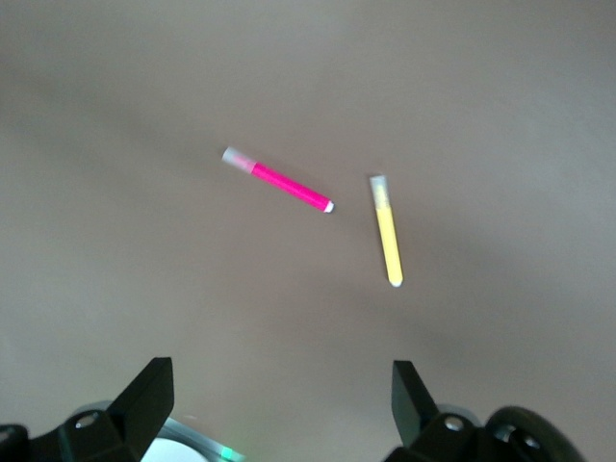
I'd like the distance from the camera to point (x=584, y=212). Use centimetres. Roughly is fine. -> About 39 centimetres.
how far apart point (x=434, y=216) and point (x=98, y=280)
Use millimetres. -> They're about 441 millimetres apart.
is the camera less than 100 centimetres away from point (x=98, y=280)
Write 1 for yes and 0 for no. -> 1
